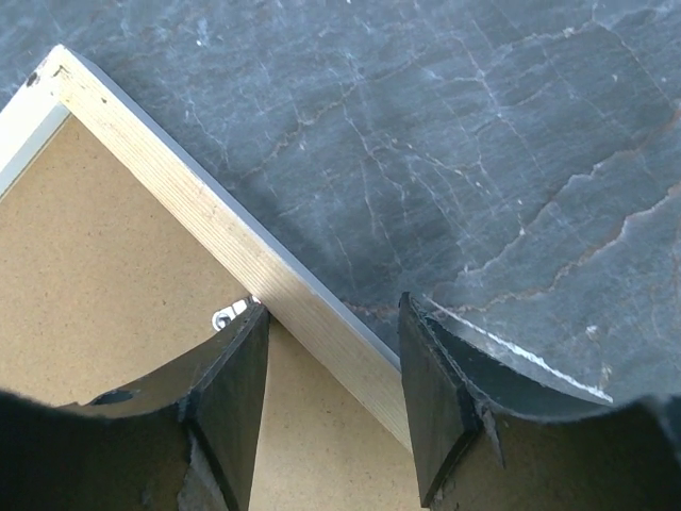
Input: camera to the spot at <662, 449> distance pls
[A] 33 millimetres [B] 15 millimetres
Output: A
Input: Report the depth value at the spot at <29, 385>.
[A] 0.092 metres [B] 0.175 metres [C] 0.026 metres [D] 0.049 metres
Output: B
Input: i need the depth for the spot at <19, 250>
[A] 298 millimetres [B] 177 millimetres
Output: B
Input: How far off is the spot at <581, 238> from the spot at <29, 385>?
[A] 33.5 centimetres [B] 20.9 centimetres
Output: B
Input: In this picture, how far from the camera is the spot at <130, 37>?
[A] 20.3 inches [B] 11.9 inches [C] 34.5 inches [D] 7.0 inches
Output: D
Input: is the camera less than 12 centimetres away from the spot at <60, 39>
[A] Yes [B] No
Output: B
